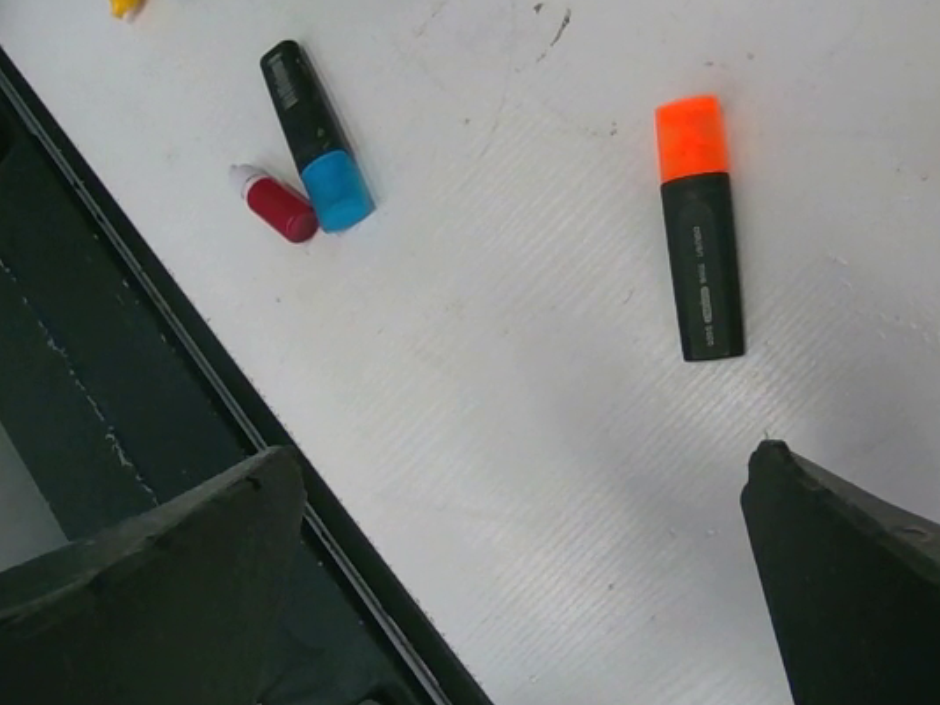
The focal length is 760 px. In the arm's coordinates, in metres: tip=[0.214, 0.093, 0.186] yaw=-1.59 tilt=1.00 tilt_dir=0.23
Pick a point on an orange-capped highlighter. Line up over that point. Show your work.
Orange-capped highlighter: at (700, 224)
Spot straight below the gripper: (682, 445)
Gap right in the picture ≈ 0.012 m
Gap up in the picture ≈ 0.086 m
Picture right, in the arm's axes = (cos(yaw), sin(yaw)) = (cos(-1.59), sin(-1.59)) = (-0.019, -1.000)
Picture up, in the arm's axes = (-sin(yaw), cos(yaw)) = (1.000, -0.019)
Move = gap right * picture right + gap up * picture up = 0.012 * (-0.019, -1.000) + 0.086 * (1.000, -0.019) = (0.086, -0.014) m
New position = tip + move = (0.214, 0.093) + (0.086, -0.014) = (0.300, 0.079) m
Length of the move = sqrt(0.086^2 + (-0.014)^2) = 0.087 m
Lined up already (within 0.02 m)? 0.087 >= 0.02, so no
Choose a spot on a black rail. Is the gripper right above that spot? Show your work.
Black rail: at (134, 366)
Spot straight below the gripper: (682, 445)
Gap right in the picture ≈ -0.307 m
Gap up in the picture ≈ 0.043 m
Picture right, in the arm's axes = (cos(yaw), sin(yaw)) = (cos(-1.59), sin(-1.59)) = (-0.019, -1.000)
Picture up, in the arm's axes = (-sin(yaw), cos(yaw)) = (1.000, -0.019)
Move = gap right * picture right + gap up * picture up = -0.307 * (-0.019, -1.000) + 0.043 * (1.000, -0.019) = (0.049, 0.306) m
New position = tip + move = (0.214, 0.093) + (0.049, 0.306) = (0.263, 0.399) m
Length of the move = sqrt(0.049^2 + 0.306^2) = 0.310 m
Lined up (within 0.02 m)? 0.310 >= 0.02, so no
